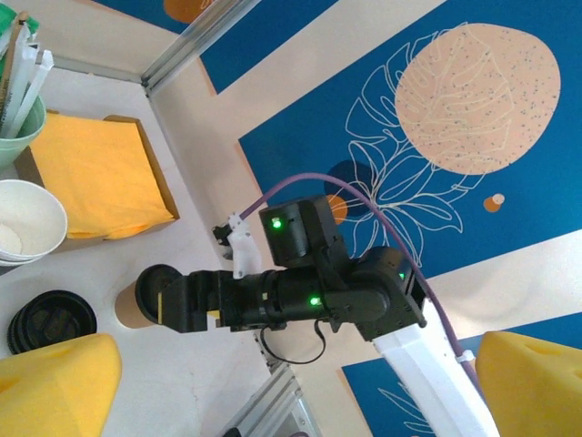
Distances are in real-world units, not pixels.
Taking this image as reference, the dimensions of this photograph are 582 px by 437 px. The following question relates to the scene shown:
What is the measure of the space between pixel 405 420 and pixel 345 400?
0.418ft

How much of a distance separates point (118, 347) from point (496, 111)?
69.2 cm

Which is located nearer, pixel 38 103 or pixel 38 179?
pixel 38 103

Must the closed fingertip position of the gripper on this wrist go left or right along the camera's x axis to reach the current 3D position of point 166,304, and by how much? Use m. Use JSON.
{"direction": "left", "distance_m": 0.138}

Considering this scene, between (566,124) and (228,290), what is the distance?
54.9 cm

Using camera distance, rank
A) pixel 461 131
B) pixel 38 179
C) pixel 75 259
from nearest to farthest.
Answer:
pixel 38 179 < pixel 75 259 < pixel 461 131

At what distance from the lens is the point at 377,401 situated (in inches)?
29.18

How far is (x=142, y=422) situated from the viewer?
0.513 metres

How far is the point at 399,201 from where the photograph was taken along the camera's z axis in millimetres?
659

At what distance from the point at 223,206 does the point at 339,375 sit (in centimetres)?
45.7

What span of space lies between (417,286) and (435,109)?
38.0 cm

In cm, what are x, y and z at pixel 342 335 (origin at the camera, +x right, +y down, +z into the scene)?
(10.7, 24.7, 75.2)

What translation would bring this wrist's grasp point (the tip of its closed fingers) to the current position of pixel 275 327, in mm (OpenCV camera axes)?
(-20, 85, 298)

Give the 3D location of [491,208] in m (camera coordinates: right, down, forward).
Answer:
(0.334, -0.017, 0.594)

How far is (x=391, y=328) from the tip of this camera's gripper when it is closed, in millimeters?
250

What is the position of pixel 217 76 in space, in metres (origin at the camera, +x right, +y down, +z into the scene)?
(-0.163, -0.310, 0.785)

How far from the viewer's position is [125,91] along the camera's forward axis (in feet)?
2.460

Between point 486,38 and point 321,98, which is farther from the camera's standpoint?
point 321,98

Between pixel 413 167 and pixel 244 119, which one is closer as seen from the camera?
pixel 413 167

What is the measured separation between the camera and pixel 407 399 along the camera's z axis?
0.712 metres

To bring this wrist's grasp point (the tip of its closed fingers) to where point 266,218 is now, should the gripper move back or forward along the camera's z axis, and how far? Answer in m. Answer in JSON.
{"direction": "forward", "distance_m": 0.261}

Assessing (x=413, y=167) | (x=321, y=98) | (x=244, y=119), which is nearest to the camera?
(x=413, y=167)

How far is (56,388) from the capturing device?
72mm

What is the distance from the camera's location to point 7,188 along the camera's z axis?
0.381 meters

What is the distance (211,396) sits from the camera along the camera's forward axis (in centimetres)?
62.5

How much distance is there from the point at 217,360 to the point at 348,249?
32.8cm

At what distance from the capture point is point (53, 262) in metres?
0.501
